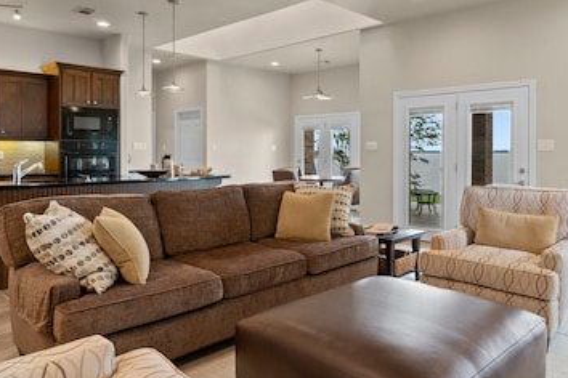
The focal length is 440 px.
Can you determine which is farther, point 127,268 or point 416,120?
point 416,120

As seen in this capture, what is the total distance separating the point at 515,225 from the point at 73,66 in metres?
6.23

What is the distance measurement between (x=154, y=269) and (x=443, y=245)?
2.02m

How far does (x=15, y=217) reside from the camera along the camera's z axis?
9.37 feet

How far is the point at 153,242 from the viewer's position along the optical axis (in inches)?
127

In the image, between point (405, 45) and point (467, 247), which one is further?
point (405, 45)

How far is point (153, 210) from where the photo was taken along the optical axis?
3337 millimetres

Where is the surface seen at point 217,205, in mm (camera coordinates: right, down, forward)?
(-486, 118, 3561)

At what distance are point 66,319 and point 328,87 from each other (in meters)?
8.34

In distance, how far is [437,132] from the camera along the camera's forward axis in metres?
5.63

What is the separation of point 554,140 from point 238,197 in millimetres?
3495

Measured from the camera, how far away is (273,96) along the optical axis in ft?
34.0

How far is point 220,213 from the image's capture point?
3.57 meters

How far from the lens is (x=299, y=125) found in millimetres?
10534

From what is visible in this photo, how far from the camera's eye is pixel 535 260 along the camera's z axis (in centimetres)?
285

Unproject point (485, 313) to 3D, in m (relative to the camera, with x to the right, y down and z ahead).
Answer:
(0.94, 0.58, 1.98)

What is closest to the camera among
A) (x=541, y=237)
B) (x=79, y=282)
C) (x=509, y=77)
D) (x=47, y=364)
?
(x=47, y=364)

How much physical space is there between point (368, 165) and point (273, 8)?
254 cm

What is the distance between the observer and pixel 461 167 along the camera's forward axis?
541 centimetres

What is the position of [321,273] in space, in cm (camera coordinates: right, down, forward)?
(31, 63, 339)

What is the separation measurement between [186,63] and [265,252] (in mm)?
7417

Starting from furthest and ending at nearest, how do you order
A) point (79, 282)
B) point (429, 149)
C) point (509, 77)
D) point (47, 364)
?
point (429, 149) > point (509, 77) > point (79, 282) > point (47, 364)

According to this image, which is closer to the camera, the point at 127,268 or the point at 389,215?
the point at 127,268
